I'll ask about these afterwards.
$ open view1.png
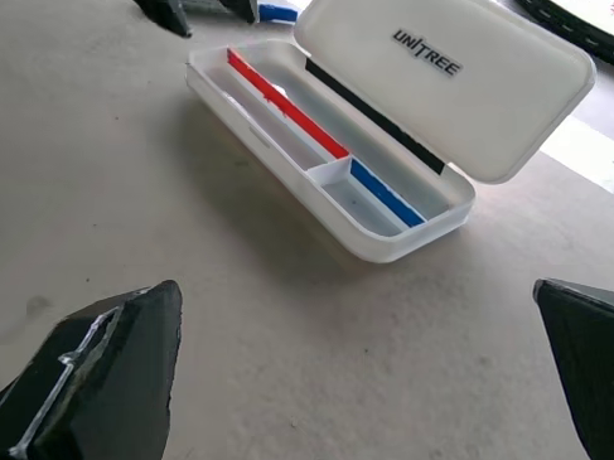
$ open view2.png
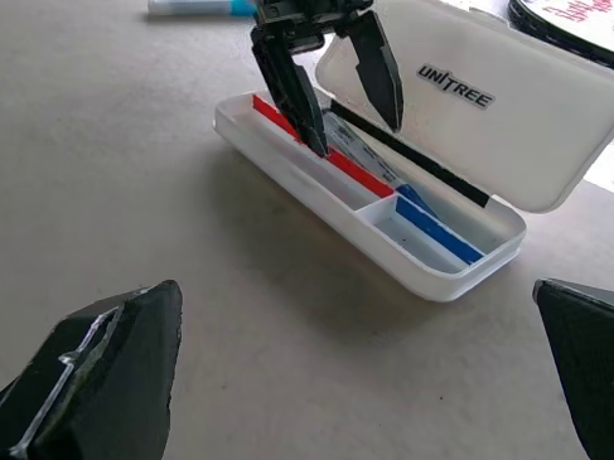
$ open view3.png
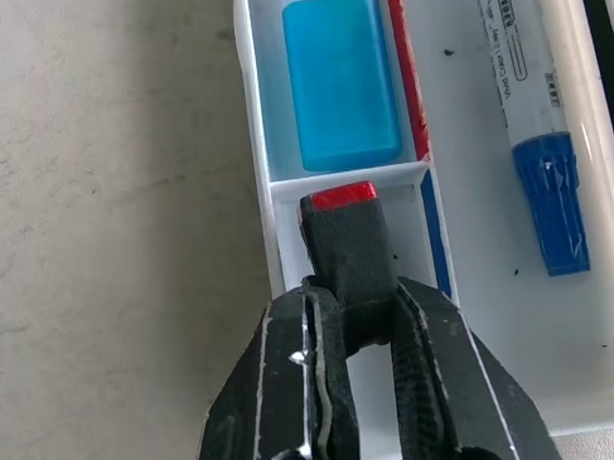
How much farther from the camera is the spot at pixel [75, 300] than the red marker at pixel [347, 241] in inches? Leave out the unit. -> 1.3
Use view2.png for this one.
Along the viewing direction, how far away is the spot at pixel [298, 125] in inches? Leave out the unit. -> 11.3
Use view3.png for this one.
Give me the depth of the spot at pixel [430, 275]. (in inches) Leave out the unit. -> 4.7
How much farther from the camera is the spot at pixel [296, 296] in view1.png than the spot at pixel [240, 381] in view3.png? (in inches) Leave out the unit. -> 6.6
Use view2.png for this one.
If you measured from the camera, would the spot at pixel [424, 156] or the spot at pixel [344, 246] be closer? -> spot at pixel [344, 246]
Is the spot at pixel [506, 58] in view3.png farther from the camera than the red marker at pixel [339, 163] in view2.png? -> no
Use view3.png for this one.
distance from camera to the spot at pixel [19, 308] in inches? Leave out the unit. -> 5.0
